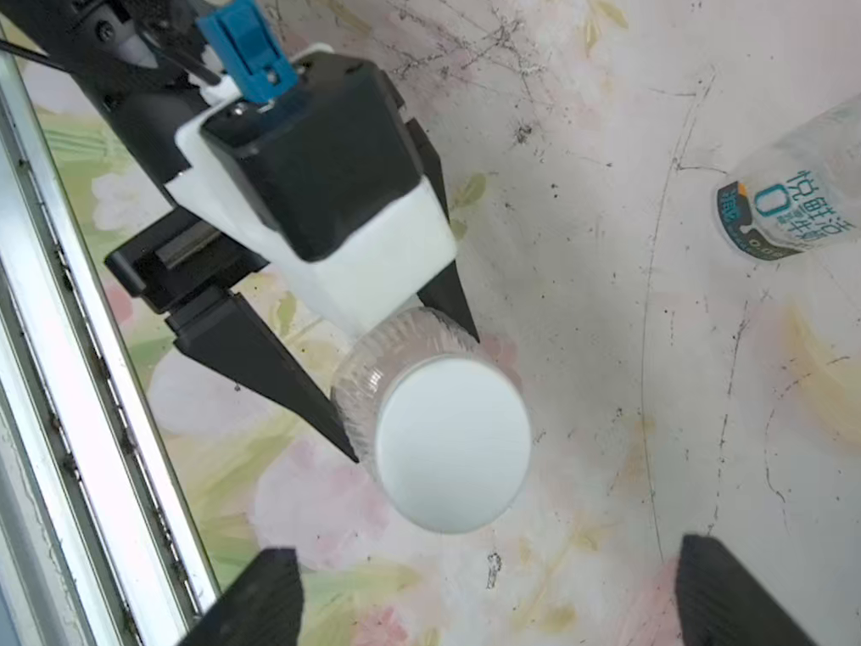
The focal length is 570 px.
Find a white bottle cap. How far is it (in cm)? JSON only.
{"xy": [452, 446], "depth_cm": 13.9}
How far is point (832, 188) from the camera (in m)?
0.30
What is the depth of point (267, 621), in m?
0.08
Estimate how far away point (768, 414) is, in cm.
38.1
